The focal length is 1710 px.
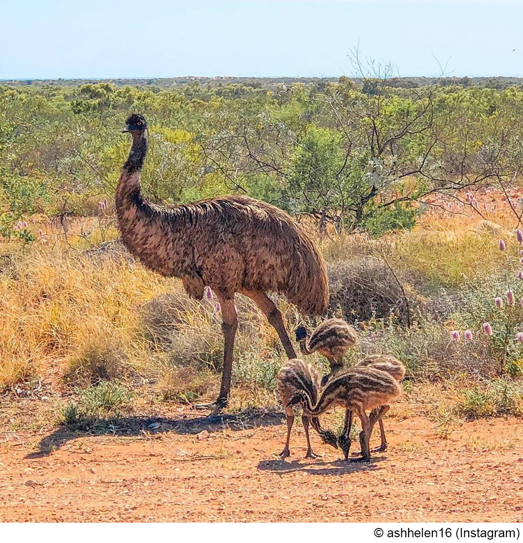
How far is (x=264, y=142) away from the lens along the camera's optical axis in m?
26.6

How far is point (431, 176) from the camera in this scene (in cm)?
2311

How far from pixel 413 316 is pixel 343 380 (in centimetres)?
639

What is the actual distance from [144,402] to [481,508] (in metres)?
7.01

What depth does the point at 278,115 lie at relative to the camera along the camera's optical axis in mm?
28344

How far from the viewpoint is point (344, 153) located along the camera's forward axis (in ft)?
77.0

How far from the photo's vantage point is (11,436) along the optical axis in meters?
13.8

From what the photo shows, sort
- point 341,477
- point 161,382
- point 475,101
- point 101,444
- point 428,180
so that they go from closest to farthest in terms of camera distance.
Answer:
point 341,477 < point 101,444 < point 161,382 < point 428,180 < point 475,101

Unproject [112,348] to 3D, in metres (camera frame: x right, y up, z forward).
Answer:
(-1.45, -0.74, 16.62)

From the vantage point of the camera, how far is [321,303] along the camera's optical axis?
1519cm

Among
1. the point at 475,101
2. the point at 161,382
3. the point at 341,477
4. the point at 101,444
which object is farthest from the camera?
the point at 475,101

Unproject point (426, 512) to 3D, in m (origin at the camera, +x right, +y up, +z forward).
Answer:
(0.83, -1.21, 8.59)

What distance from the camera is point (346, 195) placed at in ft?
74.1

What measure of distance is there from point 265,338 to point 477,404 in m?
4.44

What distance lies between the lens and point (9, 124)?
78.4 feet

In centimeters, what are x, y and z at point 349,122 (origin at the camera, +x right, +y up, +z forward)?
(123, 209, 2405)

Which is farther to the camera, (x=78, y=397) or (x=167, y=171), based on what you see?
(x=167, y=171)

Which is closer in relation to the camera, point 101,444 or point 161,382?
point 101,444

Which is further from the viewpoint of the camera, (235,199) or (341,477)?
(235,199)

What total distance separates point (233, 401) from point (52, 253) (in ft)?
22.7

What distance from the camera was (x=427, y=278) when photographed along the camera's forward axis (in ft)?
62.4

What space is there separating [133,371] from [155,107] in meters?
48.0

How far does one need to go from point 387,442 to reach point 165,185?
14241 millimetres
